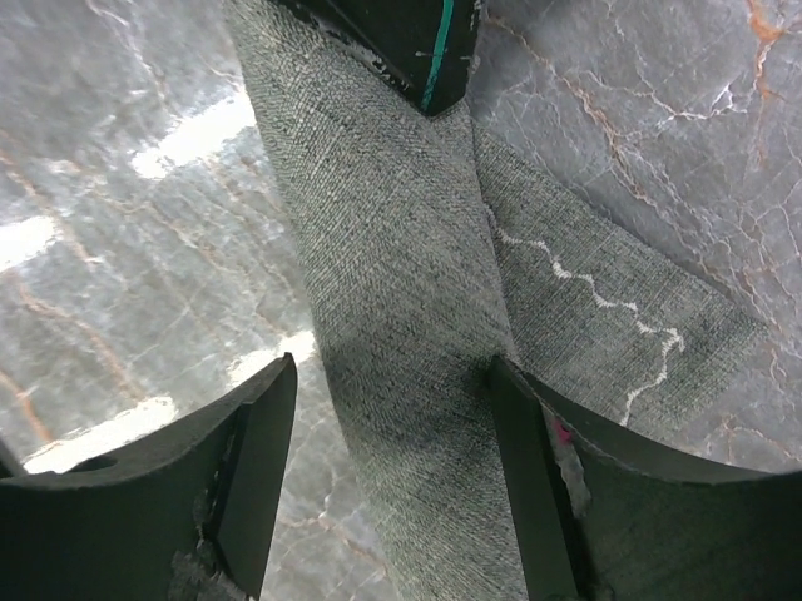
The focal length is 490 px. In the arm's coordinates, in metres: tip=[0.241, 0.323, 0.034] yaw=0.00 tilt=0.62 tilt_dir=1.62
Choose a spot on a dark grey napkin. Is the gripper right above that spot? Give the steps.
Dark grey napkin: at (387, 276)
Where the gripper would land: (392, 370)
Error right in the picture ≈ -0.001 m
Error up in the picture ≈ 0.029 m
Picture right, in the arm's axes = (cos(yaw), sin(yaw)) = (cos(0.00), sin(0.00)) = (1.000, 0.000)
Picture up, in the arm's axes = (-sin(yaw), cos(yaw)) = (0.000, 1.000)
Move = error right × picture right + error up × picture up = -0.001 × (1.000, 0.000) + 0.029 × (0.000, 1.000) = (-0.001, 0.029) m
Target = tip + move = (0.241, 0.323) + (-0.001, 0.029) = (0.240, 0.352) m
Distance to move = √((-0.001)² + 0.029²) = 0.029 m
Lined up (within 0.02 m)? 0.029 ≥ 0.02, so no
